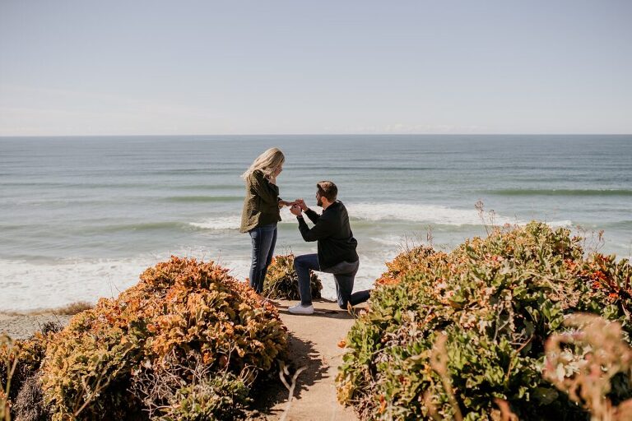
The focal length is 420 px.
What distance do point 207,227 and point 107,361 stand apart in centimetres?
1727

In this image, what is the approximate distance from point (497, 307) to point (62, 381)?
155 inches

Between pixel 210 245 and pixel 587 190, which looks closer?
pixel 210 245

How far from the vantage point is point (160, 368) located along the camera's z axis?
404 centimetres

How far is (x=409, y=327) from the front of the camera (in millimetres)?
3590

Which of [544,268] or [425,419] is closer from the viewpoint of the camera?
[425,419]

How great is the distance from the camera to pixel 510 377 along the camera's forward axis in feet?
9.19

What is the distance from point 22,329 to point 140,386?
4.61 metres

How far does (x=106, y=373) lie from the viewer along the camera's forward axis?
4043mm

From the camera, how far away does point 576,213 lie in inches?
949

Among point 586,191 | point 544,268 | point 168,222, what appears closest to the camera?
point 544,268

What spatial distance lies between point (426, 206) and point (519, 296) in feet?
77.9

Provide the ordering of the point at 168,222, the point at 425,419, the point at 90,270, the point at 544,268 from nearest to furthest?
1. the point at 425,419
2. the point at 544,268
3. the point at 90,270
4. the point at 168,222

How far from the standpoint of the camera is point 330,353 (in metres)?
5.02

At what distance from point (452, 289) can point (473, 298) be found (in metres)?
0.23

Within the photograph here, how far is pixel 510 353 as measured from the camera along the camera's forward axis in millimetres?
2885

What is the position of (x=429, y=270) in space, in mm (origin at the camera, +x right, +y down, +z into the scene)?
(1217, 651, 4551)

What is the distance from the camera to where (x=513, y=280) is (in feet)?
10.8

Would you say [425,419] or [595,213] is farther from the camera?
[595,213]

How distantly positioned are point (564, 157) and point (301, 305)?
246ft

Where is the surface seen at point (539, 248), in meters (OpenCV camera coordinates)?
(2.45, 0.42, 4.64)

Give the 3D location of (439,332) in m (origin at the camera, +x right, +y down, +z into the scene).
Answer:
(0.97, 0.97, 3.35)

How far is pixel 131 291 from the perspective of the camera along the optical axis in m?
5.31
